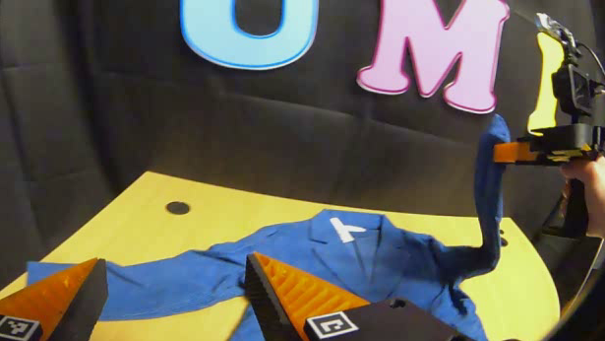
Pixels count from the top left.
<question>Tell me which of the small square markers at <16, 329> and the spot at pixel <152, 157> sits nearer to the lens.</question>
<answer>the small square markers at <16, 329></answer>
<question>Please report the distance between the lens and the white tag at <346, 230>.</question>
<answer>0.716 m</answer>
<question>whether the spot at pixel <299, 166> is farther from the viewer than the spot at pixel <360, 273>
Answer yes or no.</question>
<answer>yes</answer>
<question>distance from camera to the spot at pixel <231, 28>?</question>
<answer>0.580 m</answer>
